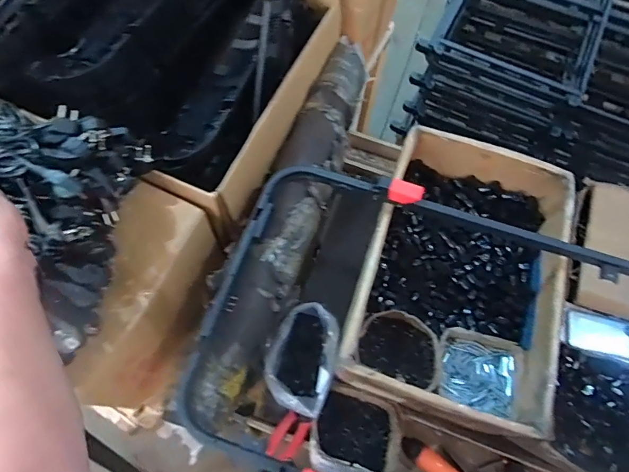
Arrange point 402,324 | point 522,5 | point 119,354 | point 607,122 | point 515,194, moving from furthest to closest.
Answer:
point 522,5 → point 607,122 → point 515,194 → point 402,324 → point 119,354

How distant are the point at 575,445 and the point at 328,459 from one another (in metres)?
0.469

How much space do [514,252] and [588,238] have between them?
15.7 cm

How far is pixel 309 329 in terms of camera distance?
84.8 cm

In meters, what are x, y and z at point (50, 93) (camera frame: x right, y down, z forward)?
(-0.465, -0.251, 0.734)

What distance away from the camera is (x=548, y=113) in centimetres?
143.6

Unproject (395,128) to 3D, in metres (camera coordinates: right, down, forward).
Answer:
(0.344, -0.456, 1.765)

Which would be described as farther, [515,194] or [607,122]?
[607,122]

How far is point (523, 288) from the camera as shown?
846 mm

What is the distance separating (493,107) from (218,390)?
139.8 centimetres

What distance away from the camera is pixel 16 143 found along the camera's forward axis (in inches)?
23.14

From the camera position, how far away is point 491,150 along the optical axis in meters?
0.851

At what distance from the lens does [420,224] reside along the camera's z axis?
91.9 cm

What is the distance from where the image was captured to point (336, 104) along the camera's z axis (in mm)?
881

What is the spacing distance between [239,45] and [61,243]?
1.678ft

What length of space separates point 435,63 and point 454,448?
4.065 ft

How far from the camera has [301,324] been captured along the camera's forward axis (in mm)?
849

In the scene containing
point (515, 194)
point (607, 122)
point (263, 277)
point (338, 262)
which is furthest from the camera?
point (607, 122)

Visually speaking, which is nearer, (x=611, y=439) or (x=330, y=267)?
(x=611, y=439)

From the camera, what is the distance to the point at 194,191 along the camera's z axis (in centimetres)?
68.5

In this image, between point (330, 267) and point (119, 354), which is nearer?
point (119, 354)

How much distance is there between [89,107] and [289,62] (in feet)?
1.233

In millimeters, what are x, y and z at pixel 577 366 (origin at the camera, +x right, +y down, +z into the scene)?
(516, 255, 819)
